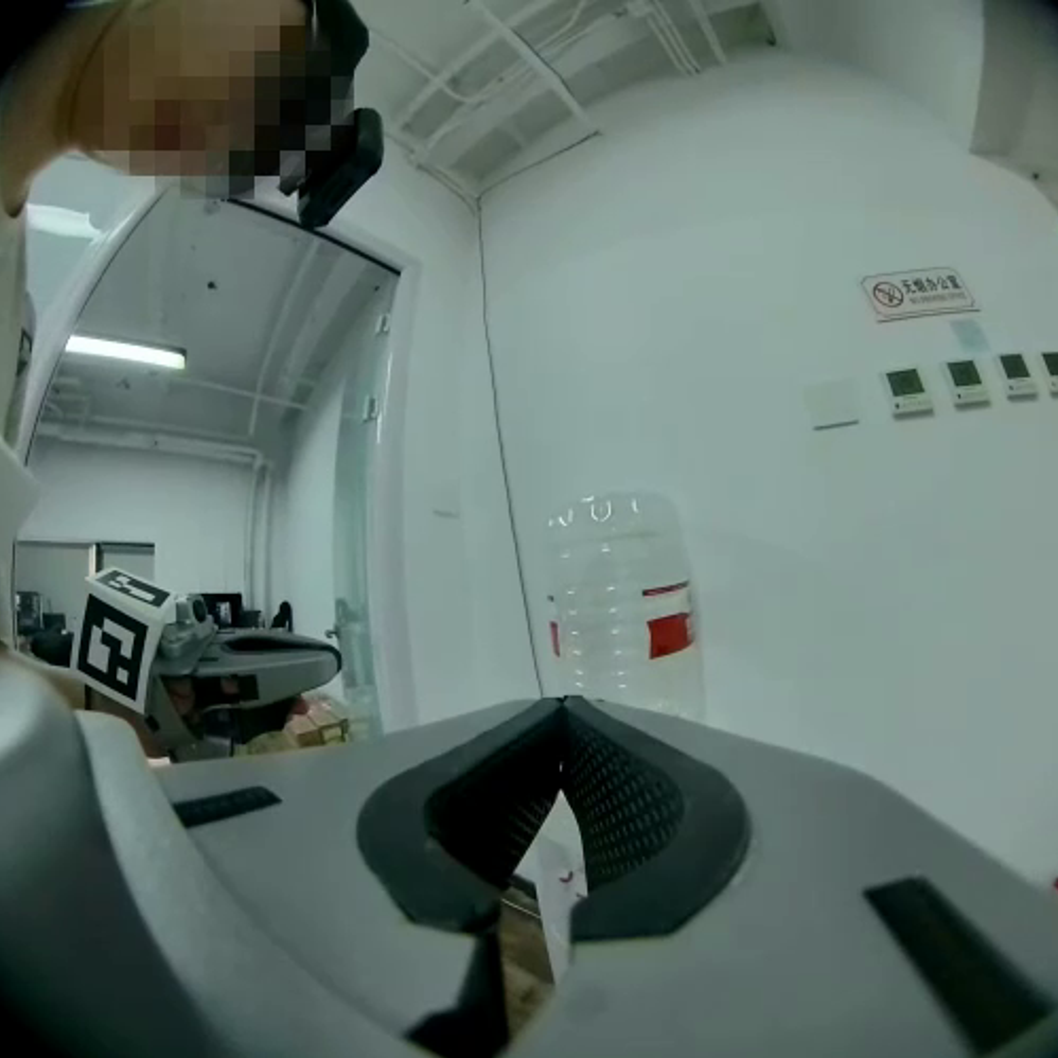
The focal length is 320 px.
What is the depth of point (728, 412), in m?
0.583
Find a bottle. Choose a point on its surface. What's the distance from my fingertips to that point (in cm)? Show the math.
Where the fingertips would meet: pixel (541, 696), depth ≈ 10.7 cm
Bottle: pixel (622, 601), depth ≈ 45.2 cm
Forward = object depth - fingertip depth = 45.2 - 10.7 = 34.5 cm
Right of the fingertips ≈ 9.4 cm
Down from the fingertips ≈ 2.6 cm
Total distance = sqrt(forward^2 + right^2 + down^2) = sqrt(34.5^2 + 9.4^2 + 2.6^2) = 35.9 cm
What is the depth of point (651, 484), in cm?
67.6
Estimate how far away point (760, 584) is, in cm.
54.5
